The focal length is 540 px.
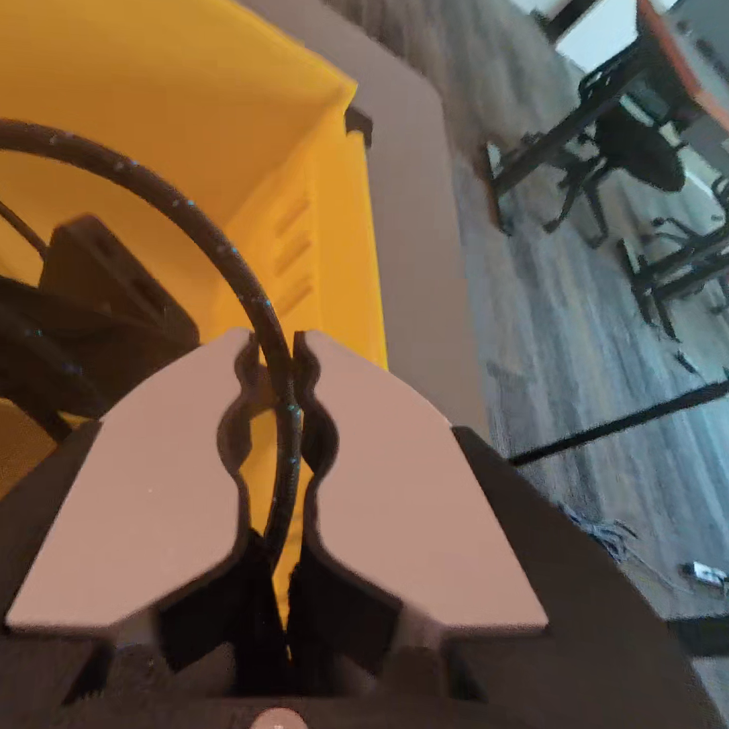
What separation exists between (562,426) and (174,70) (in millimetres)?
1891

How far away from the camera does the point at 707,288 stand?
148.13 inches

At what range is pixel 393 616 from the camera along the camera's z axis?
6.9 centimetres

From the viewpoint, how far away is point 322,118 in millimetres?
242

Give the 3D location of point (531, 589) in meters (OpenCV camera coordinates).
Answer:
(0.020, 0.028, 0.072)

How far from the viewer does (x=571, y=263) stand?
2.65 meters

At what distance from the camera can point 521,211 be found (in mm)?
2566

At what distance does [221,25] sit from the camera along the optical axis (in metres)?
0.21

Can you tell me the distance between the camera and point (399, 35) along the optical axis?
2660mm

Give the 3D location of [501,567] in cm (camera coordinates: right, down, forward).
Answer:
(1.7, 2.7, 7.5)

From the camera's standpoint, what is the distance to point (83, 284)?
0.17 m

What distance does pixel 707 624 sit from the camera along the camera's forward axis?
4.144 feet

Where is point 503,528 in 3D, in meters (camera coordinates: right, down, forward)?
(0.019, 0.023, 0.080)
